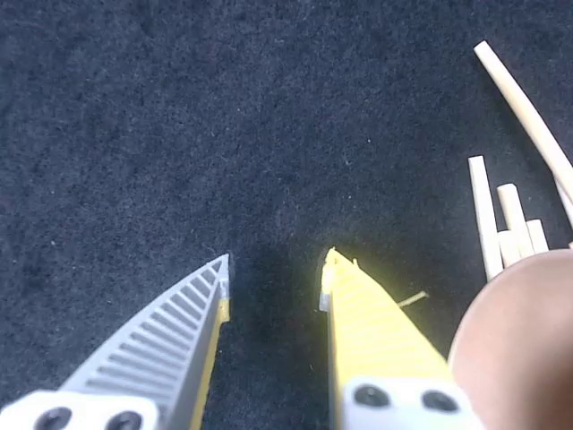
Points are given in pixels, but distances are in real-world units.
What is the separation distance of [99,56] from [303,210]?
0.086m

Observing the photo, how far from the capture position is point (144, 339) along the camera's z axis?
0.091 m

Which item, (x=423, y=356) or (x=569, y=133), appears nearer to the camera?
(x=423, y=356)

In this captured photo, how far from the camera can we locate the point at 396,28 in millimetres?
142

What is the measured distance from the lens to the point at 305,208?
14.3cm

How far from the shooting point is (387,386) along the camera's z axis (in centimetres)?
7.7

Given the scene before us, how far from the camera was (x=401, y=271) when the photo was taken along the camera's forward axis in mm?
147

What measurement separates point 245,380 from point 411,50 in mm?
130

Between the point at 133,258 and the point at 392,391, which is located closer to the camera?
the point at 392,391

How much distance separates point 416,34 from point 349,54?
0.081 ft

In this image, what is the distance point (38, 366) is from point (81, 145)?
0.077 m

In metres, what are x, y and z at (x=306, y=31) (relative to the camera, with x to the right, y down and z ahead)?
(0.007, -0.063, 0.140)

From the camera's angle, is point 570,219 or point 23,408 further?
point 570,219

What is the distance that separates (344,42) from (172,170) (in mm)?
74

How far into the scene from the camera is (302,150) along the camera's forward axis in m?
0.142

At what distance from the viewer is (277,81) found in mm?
141

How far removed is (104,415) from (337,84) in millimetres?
119

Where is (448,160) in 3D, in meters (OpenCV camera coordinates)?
(0.058, -0.020, 0.145)

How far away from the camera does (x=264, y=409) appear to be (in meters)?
0.146

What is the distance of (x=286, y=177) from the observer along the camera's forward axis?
14.2cm

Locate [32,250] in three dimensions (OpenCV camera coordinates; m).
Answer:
(-0.086, 0.012, 0.137)
